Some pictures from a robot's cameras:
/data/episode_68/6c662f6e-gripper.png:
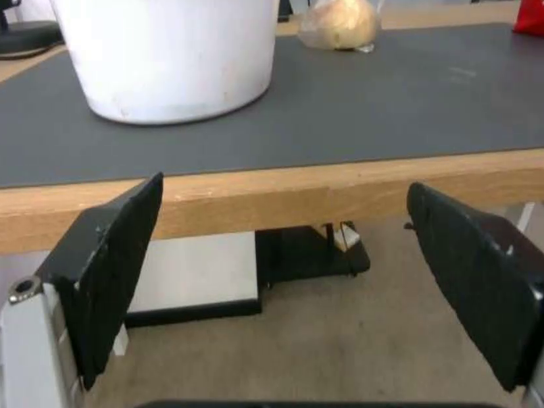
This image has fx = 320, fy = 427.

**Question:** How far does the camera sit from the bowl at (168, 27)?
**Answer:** 0.232m

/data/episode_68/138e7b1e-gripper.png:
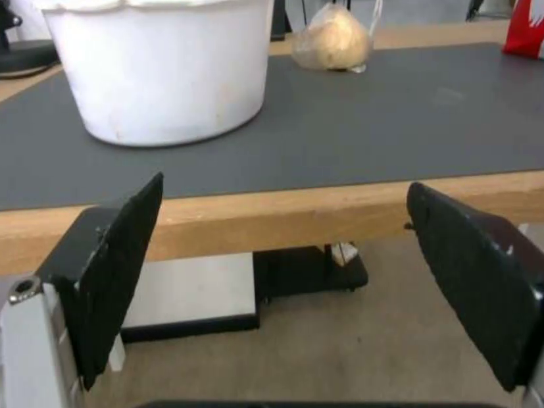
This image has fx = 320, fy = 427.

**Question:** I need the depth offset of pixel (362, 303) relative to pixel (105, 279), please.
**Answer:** 1.213m

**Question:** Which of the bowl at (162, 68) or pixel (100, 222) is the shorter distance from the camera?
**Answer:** pixel (100, 222)

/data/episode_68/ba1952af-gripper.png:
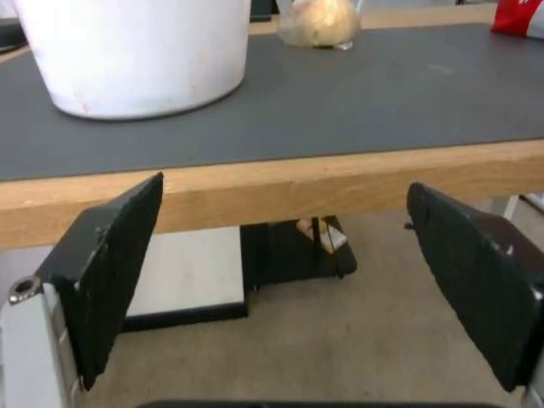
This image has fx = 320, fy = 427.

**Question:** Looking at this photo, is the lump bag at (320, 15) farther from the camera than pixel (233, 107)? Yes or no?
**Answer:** yes

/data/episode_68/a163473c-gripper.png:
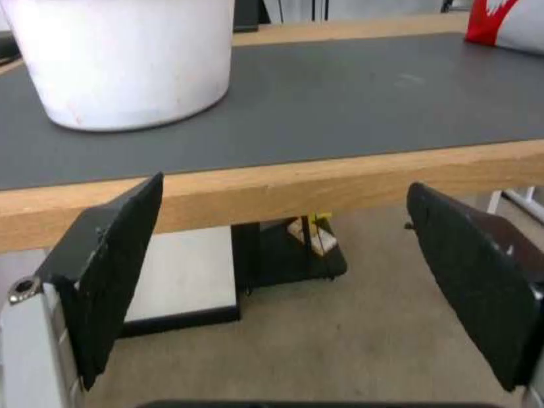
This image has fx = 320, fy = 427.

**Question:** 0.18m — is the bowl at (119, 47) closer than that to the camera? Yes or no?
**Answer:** no

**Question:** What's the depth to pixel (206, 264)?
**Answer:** 1.123m

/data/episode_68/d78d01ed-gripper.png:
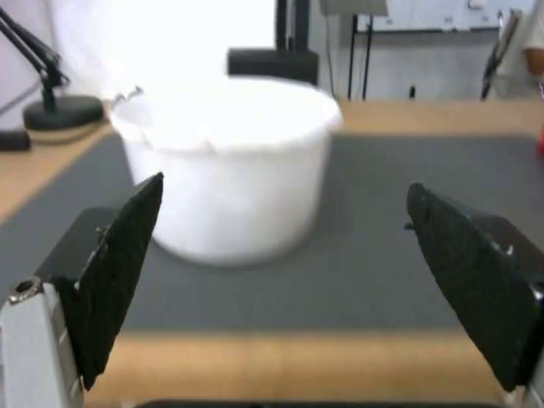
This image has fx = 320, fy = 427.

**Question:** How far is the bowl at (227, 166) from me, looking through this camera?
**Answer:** 0.246m

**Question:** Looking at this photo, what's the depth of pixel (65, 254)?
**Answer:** 0.083m

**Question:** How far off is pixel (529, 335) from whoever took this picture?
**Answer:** 0.076m

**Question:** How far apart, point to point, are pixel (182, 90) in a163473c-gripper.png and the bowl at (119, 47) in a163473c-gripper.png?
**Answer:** 0.060m

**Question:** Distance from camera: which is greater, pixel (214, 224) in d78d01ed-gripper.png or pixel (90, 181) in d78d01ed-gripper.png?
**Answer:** pixel (90, 181) in d78d01ed-gripper.png

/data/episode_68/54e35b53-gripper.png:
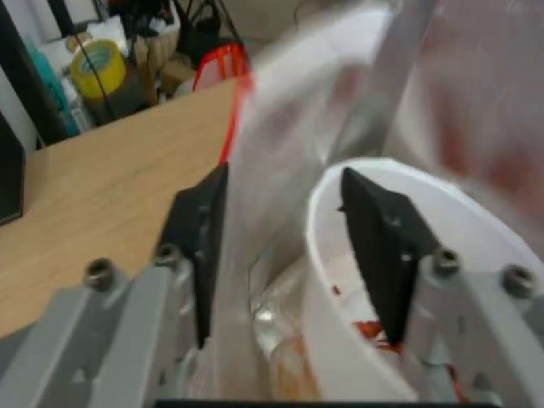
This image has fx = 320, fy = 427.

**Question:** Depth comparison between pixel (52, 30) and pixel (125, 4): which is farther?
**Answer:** pixel (125, 4)

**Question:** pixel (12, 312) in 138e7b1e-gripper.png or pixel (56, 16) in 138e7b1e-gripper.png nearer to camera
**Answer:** pixel (12, 312) in 138e7b1e-gripper.png

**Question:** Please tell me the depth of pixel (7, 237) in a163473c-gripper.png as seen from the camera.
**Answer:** 0.210m

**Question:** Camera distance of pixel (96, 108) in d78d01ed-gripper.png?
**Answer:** 0.646m

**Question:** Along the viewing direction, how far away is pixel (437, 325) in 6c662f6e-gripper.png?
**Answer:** 1.184m

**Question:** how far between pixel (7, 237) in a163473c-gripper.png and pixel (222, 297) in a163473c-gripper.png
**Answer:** 0.992m

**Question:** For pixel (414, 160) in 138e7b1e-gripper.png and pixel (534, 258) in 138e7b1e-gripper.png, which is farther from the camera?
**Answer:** pixel (414, 160) in 138e7b1e-gripper.png

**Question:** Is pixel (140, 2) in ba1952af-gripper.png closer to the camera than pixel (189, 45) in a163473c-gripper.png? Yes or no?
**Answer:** yes

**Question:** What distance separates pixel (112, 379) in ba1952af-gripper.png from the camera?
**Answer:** 1.034m

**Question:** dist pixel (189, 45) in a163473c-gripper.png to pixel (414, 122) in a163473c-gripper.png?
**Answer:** 0.208m

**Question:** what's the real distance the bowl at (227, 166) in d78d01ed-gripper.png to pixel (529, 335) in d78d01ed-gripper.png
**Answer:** 0.199m

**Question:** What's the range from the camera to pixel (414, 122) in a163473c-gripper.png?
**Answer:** 0.293m

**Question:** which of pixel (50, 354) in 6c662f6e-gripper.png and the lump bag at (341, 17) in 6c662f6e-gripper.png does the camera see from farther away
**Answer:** the lump bag at (341, 17) in 6c662f6e-gripper.png

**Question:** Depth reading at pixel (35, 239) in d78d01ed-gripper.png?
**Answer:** 0.320m

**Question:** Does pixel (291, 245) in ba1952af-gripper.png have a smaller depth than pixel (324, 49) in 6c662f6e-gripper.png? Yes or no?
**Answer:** no

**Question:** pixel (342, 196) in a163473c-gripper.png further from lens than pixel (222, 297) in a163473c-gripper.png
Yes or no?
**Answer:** no

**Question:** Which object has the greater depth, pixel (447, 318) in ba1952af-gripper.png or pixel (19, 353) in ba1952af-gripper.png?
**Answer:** pixel (447, 318) in ba1952af-gripper.png

